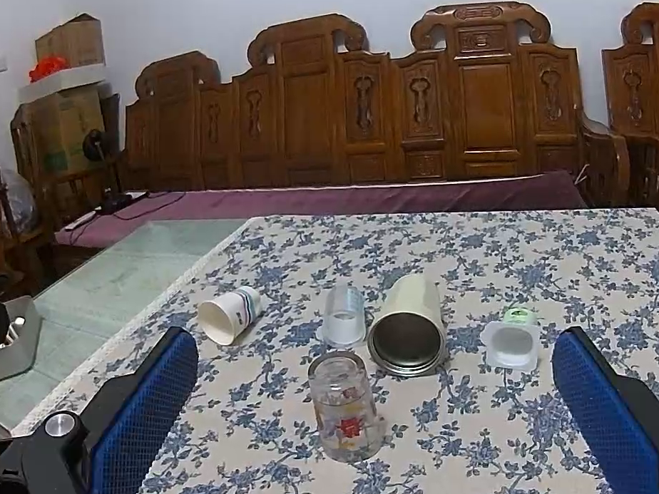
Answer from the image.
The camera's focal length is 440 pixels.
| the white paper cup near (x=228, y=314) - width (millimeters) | 70 |
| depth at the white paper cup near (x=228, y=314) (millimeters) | 585 |
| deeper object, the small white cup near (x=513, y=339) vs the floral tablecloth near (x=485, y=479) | small white cup |
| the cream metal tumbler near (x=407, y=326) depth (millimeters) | 518 |
